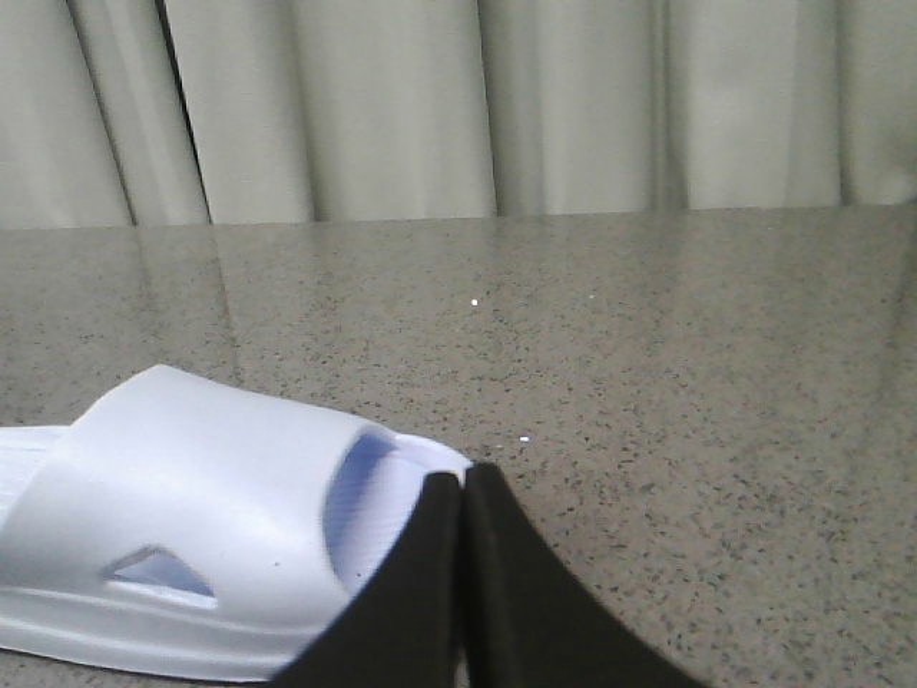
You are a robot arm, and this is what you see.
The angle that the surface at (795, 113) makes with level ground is 89°.
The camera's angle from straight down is 65°.
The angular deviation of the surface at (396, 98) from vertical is 0°.
